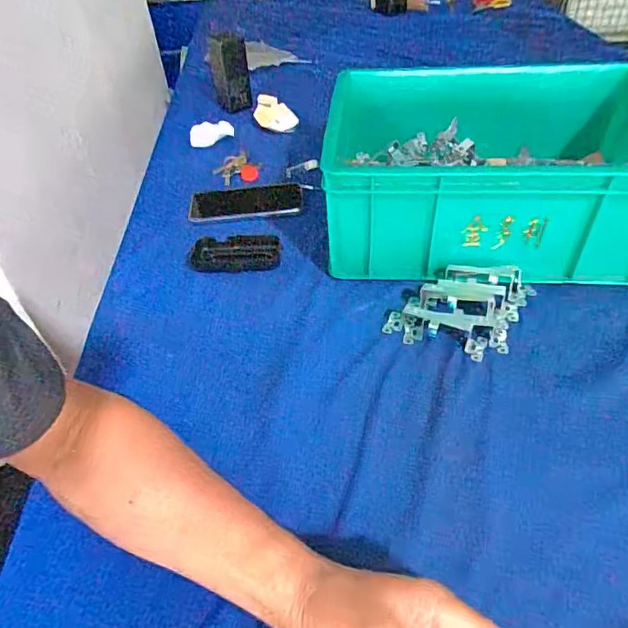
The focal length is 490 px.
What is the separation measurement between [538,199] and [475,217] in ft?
0.20

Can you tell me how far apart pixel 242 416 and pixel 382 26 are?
145.1 cm

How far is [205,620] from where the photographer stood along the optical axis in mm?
355

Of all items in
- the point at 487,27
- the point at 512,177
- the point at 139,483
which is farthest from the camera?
the point at 487,27

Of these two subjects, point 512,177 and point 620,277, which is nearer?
point 512,177

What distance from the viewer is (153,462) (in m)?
0.36

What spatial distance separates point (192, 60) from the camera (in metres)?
1.44

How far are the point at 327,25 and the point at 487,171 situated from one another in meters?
1.39

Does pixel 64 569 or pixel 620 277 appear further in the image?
pixel 620 277

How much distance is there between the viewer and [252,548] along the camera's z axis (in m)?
0.32

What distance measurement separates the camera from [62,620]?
35.2 cm

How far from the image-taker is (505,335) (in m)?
0.51

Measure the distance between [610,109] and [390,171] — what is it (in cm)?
41.0

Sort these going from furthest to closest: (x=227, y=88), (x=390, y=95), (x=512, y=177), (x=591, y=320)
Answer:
(x=227, y=88), (x=390, y=95), (x=591, y=320), (x=512, y=177)

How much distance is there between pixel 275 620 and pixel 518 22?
5.296ft

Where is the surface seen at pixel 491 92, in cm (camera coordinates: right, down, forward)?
(25.4, -31.6, 70.3)

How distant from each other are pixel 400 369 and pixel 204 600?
10.84 inches

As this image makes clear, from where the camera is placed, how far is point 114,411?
0.38 m

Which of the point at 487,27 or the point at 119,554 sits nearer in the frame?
the point at 119,554

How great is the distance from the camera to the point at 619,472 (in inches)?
16.81

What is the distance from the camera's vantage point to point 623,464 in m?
0.43

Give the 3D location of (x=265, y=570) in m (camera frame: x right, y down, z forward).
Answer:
(-0.030, 0.160, 0.307)

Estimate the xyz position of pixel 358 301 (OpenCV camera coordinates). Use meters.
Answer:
(0.052, -0.015, 0.570)
